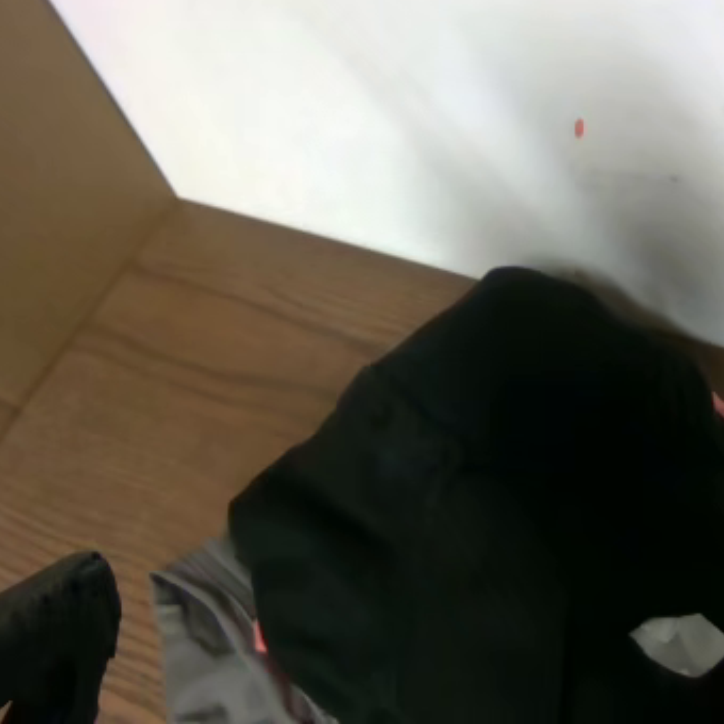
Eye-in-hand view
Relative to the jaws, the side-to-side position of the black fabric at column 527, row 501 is 3.4 cm right.
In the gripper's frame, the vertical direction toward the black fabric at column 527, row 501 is down.
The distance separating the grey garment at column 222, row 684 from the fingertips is 26.2 cm.
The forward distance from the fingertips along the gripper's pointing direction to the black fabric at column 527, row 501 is 15.7 cm.
